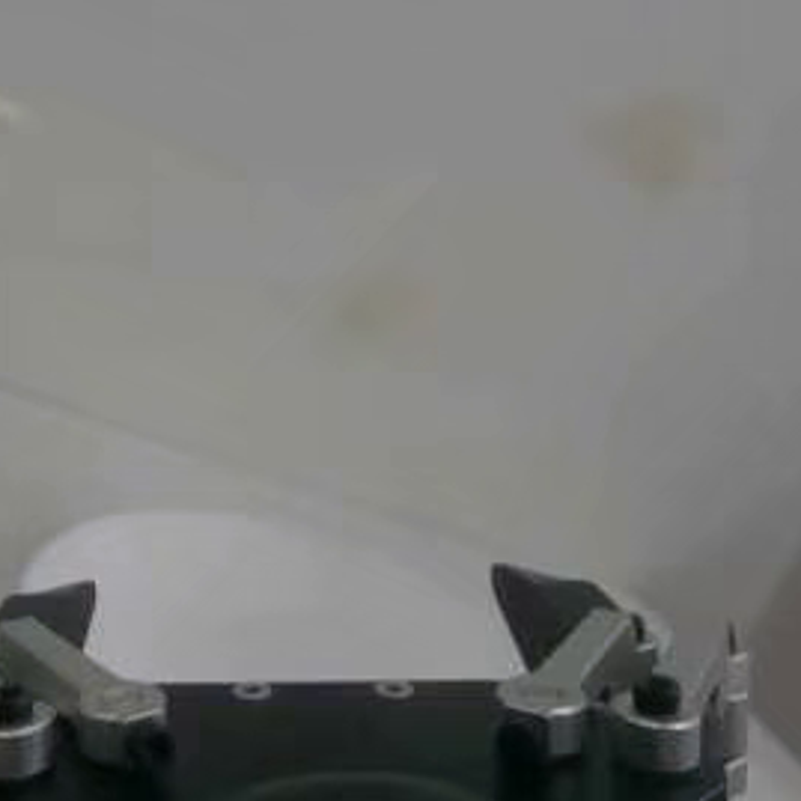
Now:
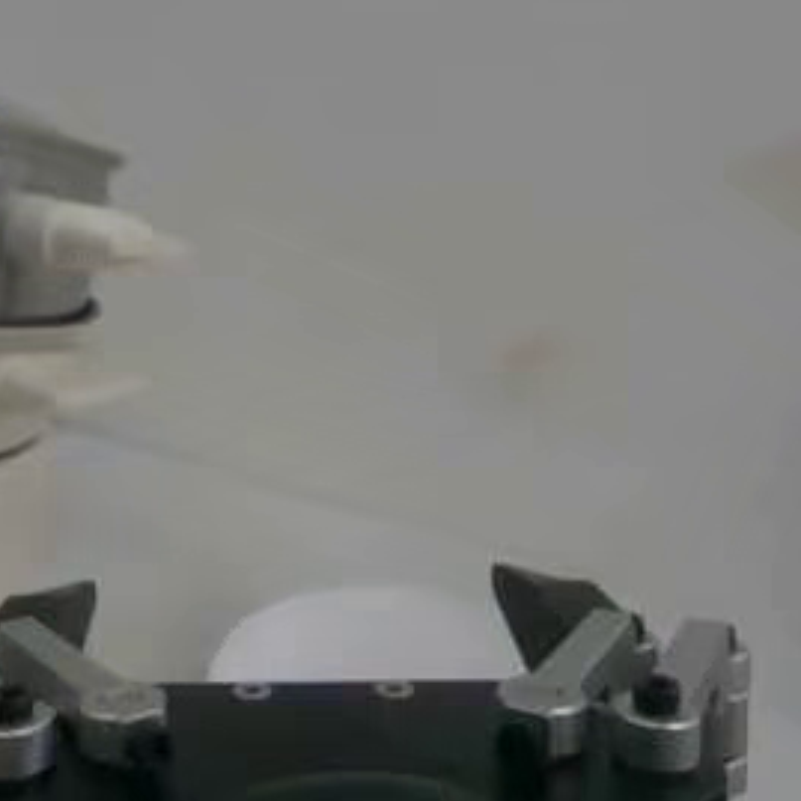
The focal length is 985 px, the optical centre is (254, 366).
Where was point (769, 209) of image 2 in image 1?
[614, 171]
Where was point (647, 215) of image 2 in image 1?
[500, 167]
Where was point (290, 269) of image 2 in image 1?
[138, 194]
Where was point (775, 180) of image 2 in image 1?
[621, 142]
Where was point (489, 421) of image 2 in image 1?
[334, 365]
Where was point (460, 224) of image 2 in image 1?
[316, 161]
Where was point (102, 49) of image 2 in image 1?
out of view
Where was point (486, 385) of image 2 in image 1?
[333, 328]
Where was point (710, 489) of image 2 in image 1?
[542, 444]
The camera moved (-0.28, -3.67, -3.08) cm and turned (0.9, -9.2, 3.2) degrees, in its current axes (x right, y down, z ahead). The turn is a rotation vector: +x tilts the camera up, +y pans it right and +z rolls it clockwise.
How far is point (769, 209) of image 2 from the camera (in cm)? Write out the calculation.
Match in image 1: (614, 171)
Lens distortion: small
Without the rotation = (614, 171) rotated by (-0.9, 9.2, -3.2) degrees = (792, 147)
Shift in y = 147 − 209 = -62 px
Pixels from centre = 147 − 366 = -219 px
Depth = (focal length × move down − pixels from centre × move ahead) ÷ shift = (985 × (-3.67) − (-219) × (-3.08)) ÷ (-62) = (-3614.95 − 674.52) ÷ (-62) = -4289.47 ÷ (-62) = 69.2 cm
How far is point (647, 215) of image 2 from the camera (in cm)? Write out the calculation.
Match in image 1: (500, 167)
Lens distortion: small
Without the rotation = (500, 167) rotated by (-0.9, 9.2, -3.2) degrees = (663, 154)
Shift in y = 154 − 215 = -61 px
Pixels from centre = 154 − 366 = -212 px
Depth = (focal length × move down − pixels from centre × move ahead) ÷ shift = (985 × (-3.67) − (-212) × (-3.08)) ÷ (-61) = (-3614.95 − 652.96) ÷ (-61) = -4267.91 ÷ (-61) = 70.0 cm
